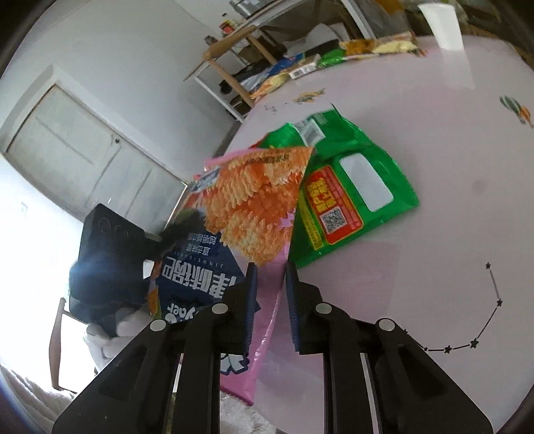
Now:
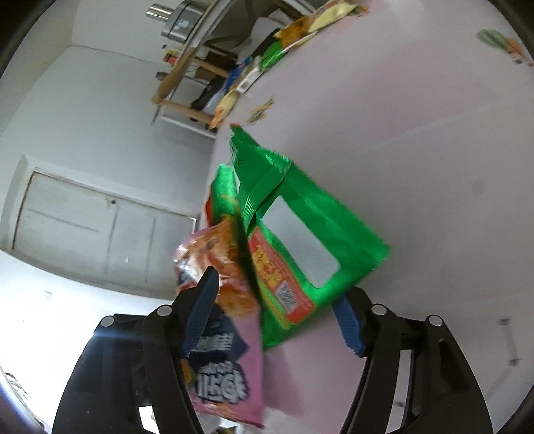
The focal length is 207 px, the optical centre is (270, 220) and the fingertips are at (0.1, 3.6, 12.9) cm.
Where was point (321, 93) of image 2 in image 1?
[370, 98]
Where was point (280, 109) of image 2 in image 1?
[330, 99]
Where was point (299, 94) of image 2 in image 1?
[351, 94]
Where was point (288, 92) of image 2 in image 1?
[339, 89]
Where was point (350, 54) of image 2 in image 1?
[402, 80]
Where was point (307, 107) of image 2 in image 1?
[356, 105]
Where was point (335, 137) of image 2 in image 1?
[377, 130]
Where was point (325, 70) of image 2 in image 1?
[378, 84]
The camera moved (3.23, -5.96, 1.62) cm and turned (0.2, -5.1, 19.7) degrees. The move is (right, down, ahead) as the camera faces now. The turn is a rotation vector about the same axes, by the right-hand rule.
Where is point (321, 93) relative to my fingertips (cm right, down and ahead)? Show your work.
Same point in image 1: (370, 98)
Lens distortion: too large to triangulate
Depth ≈ 18.5 cm
Right of the camera ≈ 5.4 cm
Down from the camera ≈ -13.6 cm
From the fingertips = (right, down, depth) − fingertips = (5.4, -13.6, 18.5) − (0.1, 3.6, 12.9) = (5.3, -17.2, 5.6) cm
If I closed now, would that point be between the fingertips? no
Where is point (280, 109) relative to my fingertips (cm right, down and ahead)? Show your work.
Same point in image 1: (330, 99)
Lens distortion: too large to triangulate
Depth ≈ 24.2 cm
Right of the camera ≈ 1.4 cm
Down from the camera ≈ -14.5 cm
From the fingertips = (right, down, depth) − fingertips = (1.4, -14.5, 24.2) − (0.1, 3.6, 12.9) = (1.3, -18.1, 11.3) cm
If I closed now, would that point be between the fingertips? no
